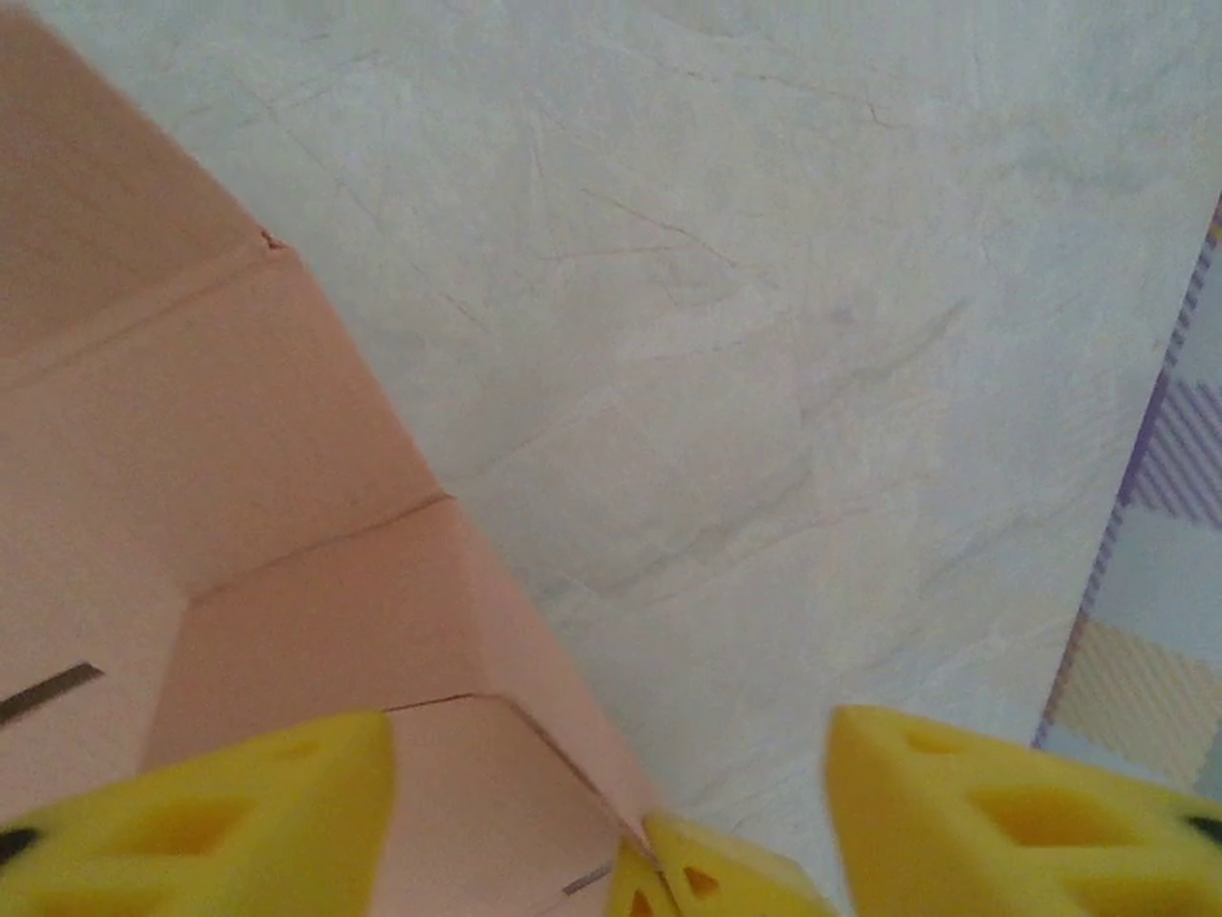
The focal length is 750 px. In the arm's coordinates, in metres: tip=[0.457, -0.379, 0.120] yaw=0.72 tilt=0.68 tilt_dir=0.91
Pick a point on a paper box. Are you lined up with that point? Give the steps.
Paper box: pixel (235, 535)
Spot straight below the gripper: (366, 541)
Offset right in the picture: about -0.022 m
Offset up in the picture: about 0.005 m
Picture right, in the arm's axes = (cos(yaw), sin(yaw)) = (cos(0.72), sin(0.72)) = (0.752, 0.659)
Picture up, in the arm's axes = (-sin(yaw), cos(yaw)) = (-0.659, 0.752)
Move = offset right * picture right + offset up * picture up = -0.022 * (0.752, 0.659) + 0.005 * (-0.659, 0.752) = (-0.020, -0.011) m
New position = tip + move = (0.457, -0.379) + (-0.020, -0.011) = (0.437, -0.390) m
Length of the move = sqrt((-0.020)^2 + (-0.011)^2) = 0.023 m
Lined up (within 0.02 m)? 0.023 >= 0.02, so no
